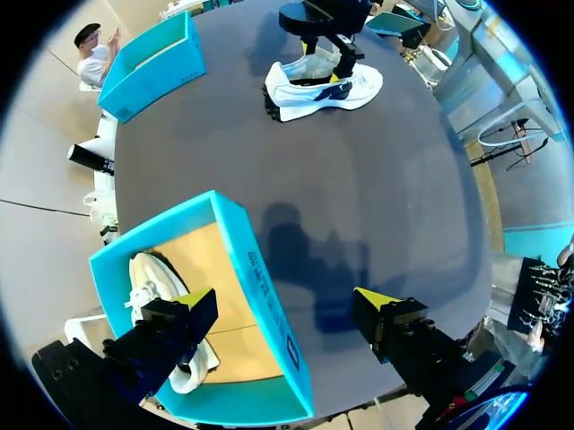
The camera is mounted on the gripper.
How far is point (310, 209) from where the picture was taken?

340 mm

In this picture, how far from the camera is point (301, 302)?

326 mm

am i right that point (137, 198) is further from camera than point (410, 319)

yes

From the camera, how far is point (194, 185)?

347 mm

